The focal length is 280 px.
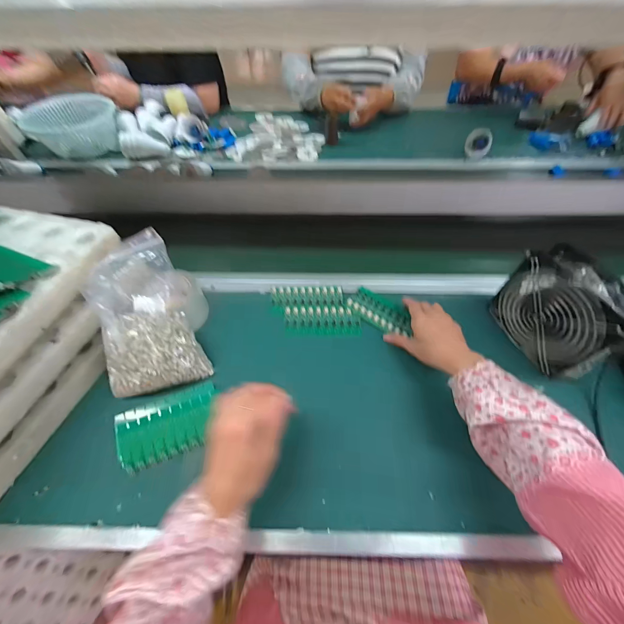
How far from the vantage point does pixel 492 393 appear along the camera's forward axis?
1.020 ft

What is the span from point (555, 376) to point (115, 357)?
2.114ft

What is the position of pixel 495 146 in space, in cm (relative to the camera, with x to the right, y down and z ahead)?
(59.9, -54.2, 90.9)

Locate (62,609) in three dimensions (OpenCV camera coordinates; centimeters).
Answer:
(-69.5, 83.0, 77.4)

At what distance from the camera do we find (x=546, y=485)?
0.831 feet

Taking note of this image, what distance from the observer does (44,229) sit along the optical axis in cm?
43.5

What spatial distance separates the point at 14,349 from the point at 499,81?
1475 mm

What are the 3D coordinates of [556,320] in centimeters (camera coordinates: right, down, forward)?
(34.9, 1.2, 39.6)

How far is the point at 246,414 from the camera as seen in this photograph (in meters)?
0.294

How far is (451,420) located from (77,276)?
1.864 ft

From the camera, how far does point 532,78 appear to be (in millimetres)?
912

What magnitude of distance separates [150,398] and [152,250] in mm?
226

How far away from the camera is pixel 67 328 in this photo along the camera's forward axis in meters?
0.386

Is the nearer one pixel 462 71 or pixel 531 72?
pixel 531 72

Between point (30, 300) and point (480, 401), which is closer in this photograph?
point (480, 401)

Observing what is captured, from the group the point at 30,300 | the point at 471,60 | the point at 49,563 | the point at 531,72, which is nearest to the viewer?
the point at 30,300

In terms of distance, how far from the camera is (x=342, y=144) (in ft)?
2.899

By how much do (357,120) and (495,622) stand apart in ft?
5.057

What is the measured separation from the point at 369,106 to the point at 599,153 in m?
0.718

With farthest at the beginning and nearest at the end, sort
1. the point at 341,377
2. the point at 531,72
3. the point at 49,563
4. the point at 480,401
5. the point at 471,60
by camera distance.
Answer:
the point at 471,60 > the point at 531,72 > the point at 49,563 > the point at 341,377 > the point at 480,401

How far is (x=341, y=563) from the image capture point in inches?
17.61

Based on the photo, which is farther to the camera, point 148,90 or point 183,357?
point 148,90

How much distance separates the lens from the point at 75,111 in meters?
0.818
